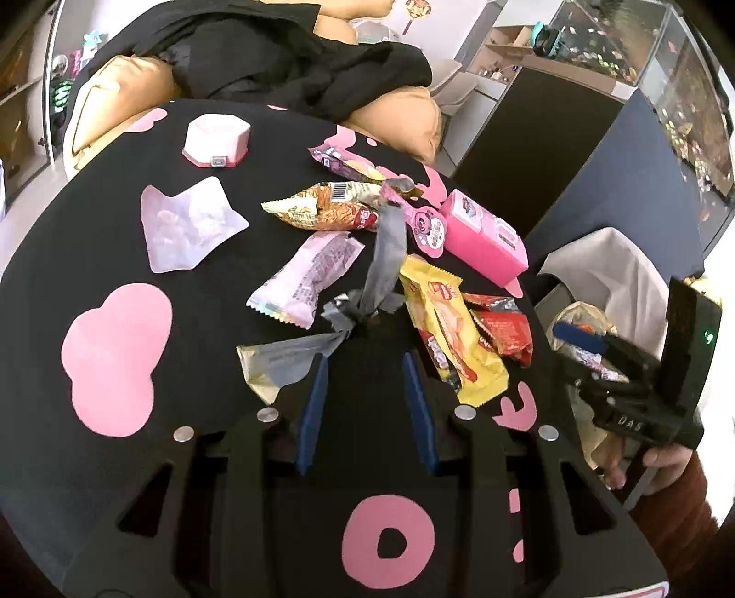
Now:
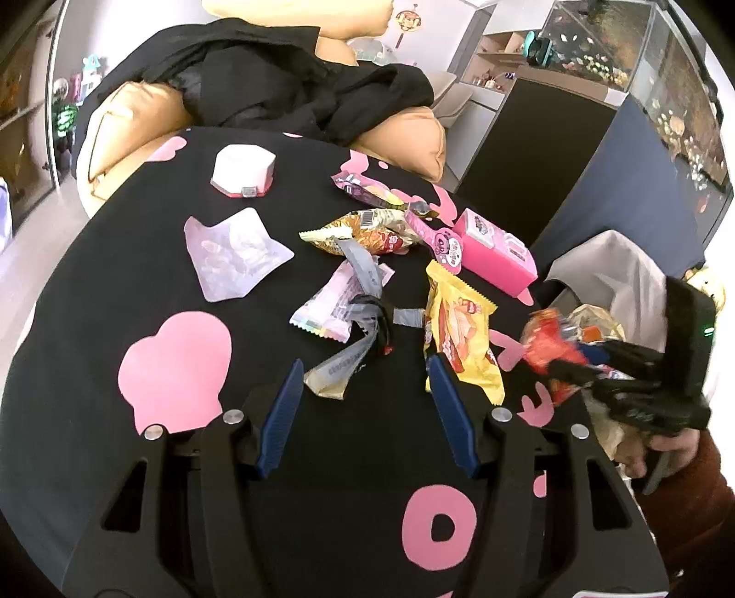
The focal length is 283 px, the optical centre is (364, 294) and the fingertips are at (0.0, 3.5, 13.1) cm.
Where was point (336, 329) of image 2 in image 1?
[299, 313]
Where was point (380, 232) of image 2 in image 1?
[350, 205]
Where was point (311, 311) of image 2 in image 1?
[270, 292]
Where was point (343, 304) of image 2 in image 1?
[307, 284]
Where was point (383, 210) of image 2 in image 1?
[359, 184]
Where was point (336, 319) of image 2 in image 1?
[299, 301]
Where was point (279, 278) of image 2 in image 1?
[236, 253]
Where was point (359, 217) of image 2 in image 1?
[329, 189]
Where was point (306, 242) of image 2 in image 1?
[269, 214]
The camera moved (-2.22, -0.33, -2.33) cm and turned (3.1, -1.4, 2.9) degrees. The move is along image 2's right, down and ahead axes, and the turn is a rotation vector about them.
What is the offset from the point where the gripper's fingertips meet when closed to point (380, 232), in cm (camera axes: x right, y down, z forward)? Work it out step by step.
Same point in image 1: (350, 205)
Lens distortion: small
Without the rotation = (350, 205) rotated by (-3.1, 1.4, -2.9) degrees = (353, 222)
Disparity in x = 353 − 380 = -27 px
Pixels from centre = 353 − 364 = -11 px
Depth = (focal length × move right − pixels from centre × move ahead) / disparity = (283 × (-2.22) − (-11) × (-2.33)) / (-27) = (-628.26 − 25.63) / (-27) = -653.89 / (-27) = 24.2 cm
Right of the camera = (x − centre x) × depth / focal length = (380 − 364) × 24.2 / 283 = 1.4 cm
Down from the camera = (y − centre y) × depth / focal length = (232 − 294) × 24.2 / 283 = -5.3 cm
From the fingertips = (right, down, depth) − fingertips = (1.4, -5.3, 24.2) − (0.0, 3.5, 13.1) = (1.4, -8.8, 11.1) cm
Is that point where the fingertips would close? no
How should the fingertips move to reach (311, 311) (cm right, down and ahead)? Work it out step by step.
Same point in image 1: (270, 292)
Lens distortion: too large to triangulate
Depth by eye ≈ 18.0 cm
Right of the camera = (x − centre x) × depth / focal length = (311 − 364) × 18.0 / 283 = -3.4 cm
Down from the camera = (y − centre y) × depth / focal length = (311 − 294) × 18.0 / 283 = 1.1 cm
From the fingertips = (right, down, depth) − fingertips = (-3.4, 1.1, 18.0) − (0.0, 3.5, 13.1) = (-3.4, -2.4, 4.9) cm
Is that point where the fingertips would close? no
